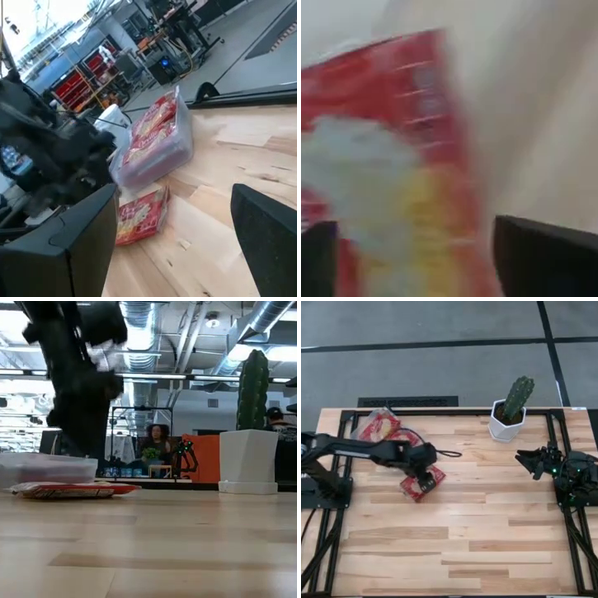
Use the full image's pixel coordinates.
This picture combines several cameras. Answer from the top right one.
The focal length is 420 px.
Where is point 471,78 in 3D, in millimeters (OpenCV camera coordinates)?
(11, -39, 240)

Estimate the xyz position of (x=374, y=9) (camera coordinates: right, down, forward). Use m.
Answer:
(-0.042, -0.076, 0.228)

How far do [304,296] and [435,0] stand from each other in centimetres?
20.0

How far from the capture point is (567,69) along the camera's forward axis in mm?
259

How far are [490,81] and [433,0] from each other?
0.182ft

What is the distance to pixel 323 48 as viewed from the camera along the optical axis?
0.214 metres

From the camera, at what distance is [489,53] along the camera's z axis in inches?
9.70

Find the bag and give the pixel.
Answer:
(413, 278)

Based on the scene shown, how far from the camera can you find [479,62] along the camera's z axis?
0.243 m

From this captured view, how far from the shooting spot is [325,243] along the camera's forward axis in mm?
92

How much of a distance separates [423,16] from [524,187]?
109 mm

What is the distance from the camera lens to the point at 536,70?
9.98 inches

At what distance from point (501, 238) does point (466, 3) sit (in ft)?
0.572

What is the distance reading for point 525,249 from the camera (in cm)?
9.3

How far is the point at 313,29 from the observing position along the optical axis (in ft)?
0.703
